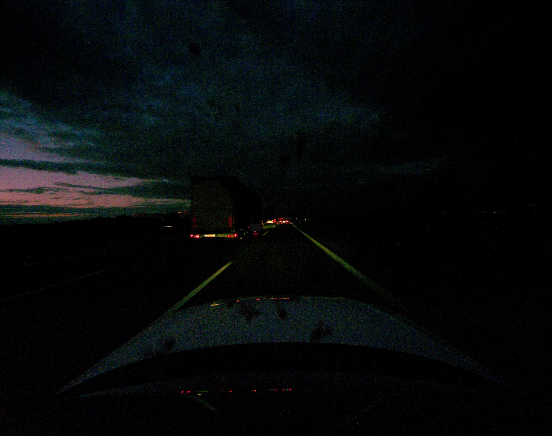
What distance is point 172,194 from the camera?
10.4 metres

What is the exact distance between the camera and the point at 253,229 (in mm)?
21199

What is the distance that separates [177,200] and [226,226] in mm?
2741

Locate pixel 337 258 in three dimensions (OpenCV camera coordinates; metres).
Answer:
(2.13, 1.50, 7.61)

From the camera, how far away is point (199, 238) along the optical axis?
1061 cm

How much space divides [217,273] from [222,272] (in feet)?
0.55

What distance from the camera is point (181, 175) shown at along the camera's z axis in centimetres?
1042

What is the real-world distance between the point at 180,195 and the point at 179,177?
2.97ft

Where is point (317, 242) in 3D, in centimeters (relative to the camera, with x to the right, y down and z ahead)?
(230, 154, 1262)

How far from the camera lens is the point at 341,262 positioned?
6.85 m

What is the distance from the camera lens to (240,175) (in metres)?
10.5

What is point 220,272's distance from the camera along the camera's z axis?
5.88 meters

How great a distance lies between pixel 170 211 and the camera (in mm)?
10407

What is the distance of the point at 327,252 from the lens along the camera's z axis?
875cm

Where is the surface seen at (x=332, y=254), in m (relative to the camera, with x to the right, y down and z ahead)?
(2.14, 1.51, 8.38)
